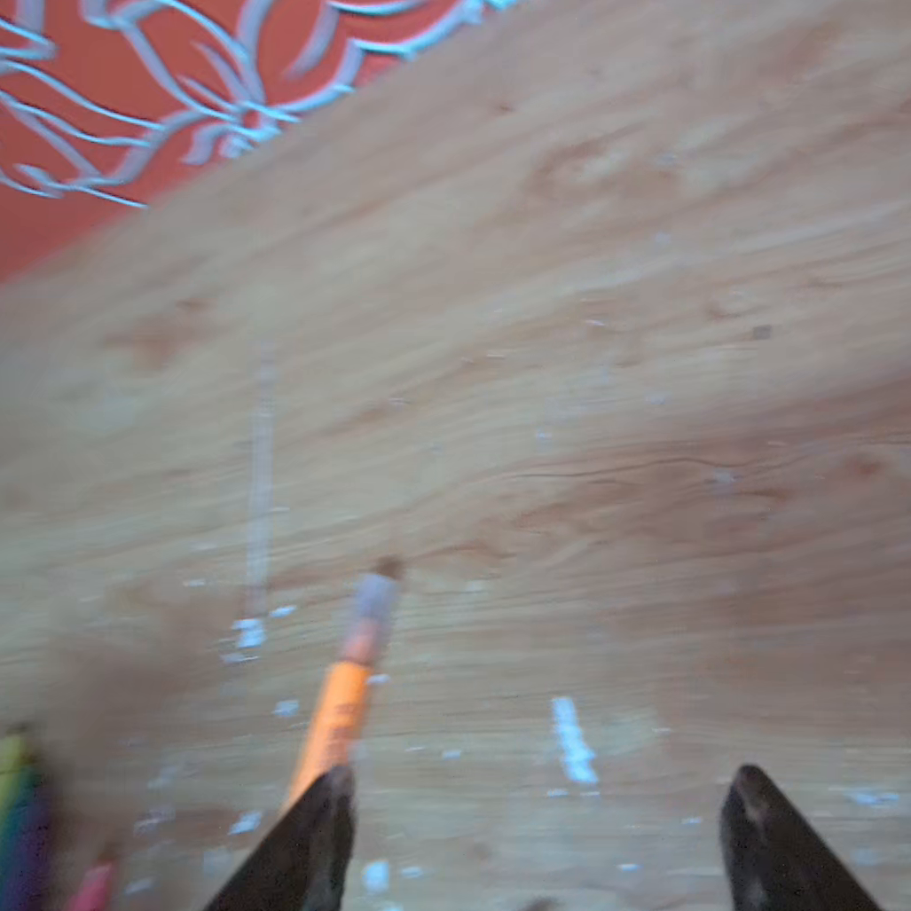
Distance between end-effector fingertips and the yellow pen located at column 0, row 783?
37.9 centimeters
Would the gripper still be short of the orange pen located at column 337, row 725 after advancing 6.2 centimeters in the direction it points?
yes
To grab the orange pen located at column 337, row 725, do I steer left or right?
left
